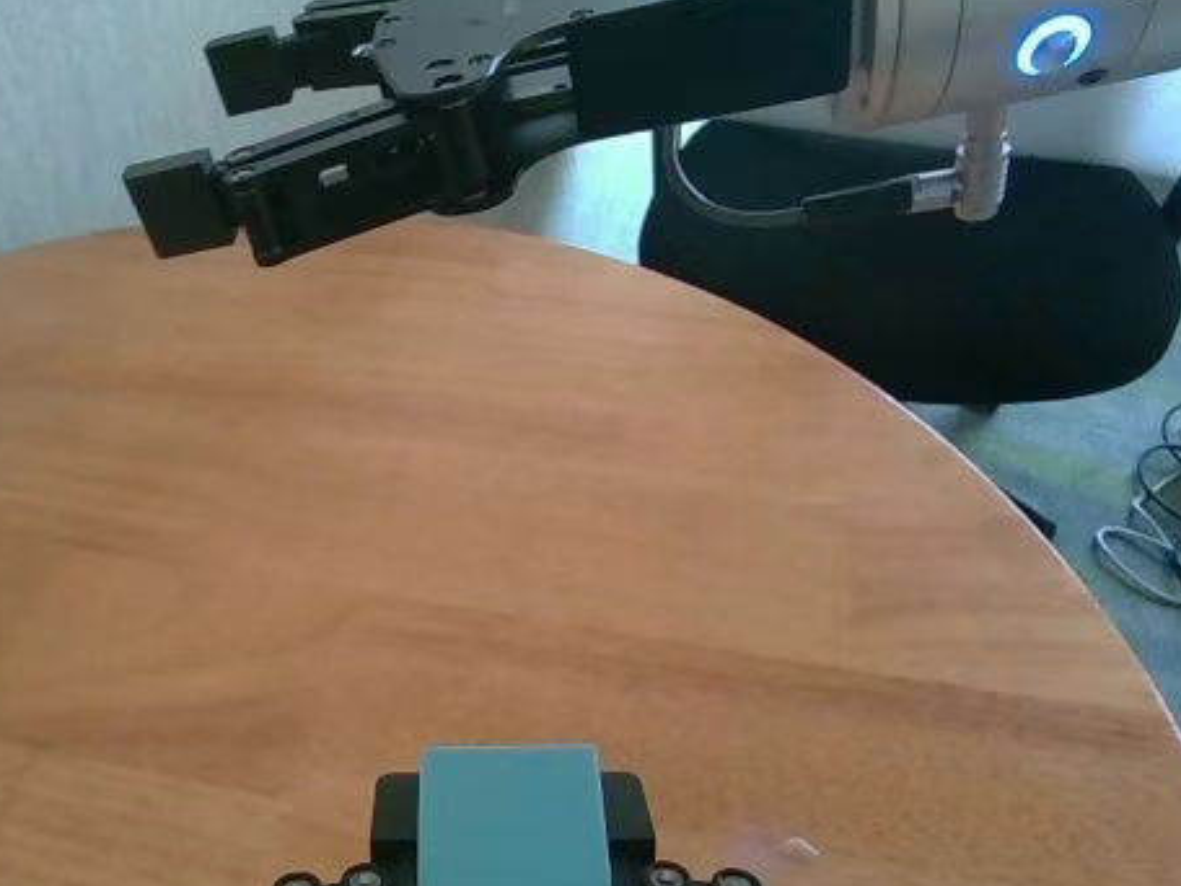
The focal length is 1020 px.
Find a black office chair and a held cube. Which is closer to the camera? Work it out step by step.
Black office chair: at (925, 291), depth: about 95.2 cm
Held cube: at (516, 851), depth: about 15.3 cm
Depths: 15.3 < 95.2
Answer: held cube
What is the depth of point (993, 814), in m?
0.261
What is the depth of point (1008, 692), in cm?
28.6
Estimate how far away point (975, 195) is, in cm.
23.5
